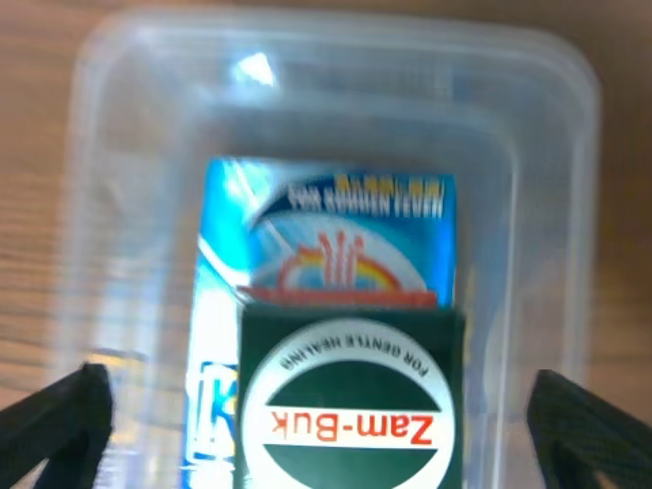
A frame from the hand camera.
[request] Compute the depth of point column 285, row 88 in camera coordinates. Use millimetres. Reply in plain English.
[reply] Judging by eye, point column 285, row 88 is 213 millimetres from the camera.
[request] What distance separates point column 504, row 361 from the camera (millimetres)? Reply in plain English.
[reply] From the lens, point column 504, row 361 is about 207 millimetres away.
[request] Which lies at the greater depth: point column 367, row 279 or point column 48, row 87? Reply in plain English.
[reply] Out of point column 367, row 279 and point column 48, row 87, the one further from the camera is point column 48, row 87.
[request] How far is point column 113, row 439 from me, looking through this camera (millimetres)? Reply in plain English.
[reply] The distance from the camera to point column 113, row 439 comes out to 209 millimetres.
[request] please estimate depth for point column 425, row 237
Use millimetres. Reply in plain English.
[reply] Point column 425, row 237 has a depth from the camera of 176 millimetres.
[request] distance camera point column 64, row 213
Use millimetres. Reply in plain English.
[reply] Point column 64, row 213 lies at roughly 213 millimetres from the camera.
